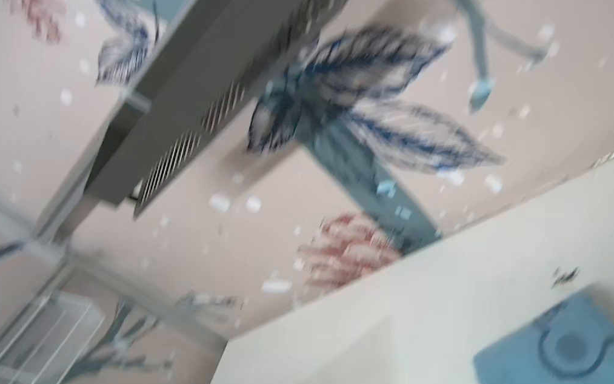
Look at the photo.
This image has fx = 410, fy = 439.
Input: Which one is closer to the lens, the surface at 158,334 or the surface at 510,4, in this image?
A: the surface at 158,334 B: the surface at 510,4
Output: B: the surface at 510,4
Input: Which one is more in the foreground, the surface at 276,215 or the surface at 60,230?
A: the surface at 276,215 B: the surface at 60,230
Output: A: the surface at 276,215
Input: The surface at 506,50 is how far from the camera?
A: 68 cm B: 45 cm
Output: B: 45 cm
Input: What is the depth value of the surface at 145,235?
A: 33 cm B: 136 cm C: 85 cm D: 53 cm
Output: C: 85 cm
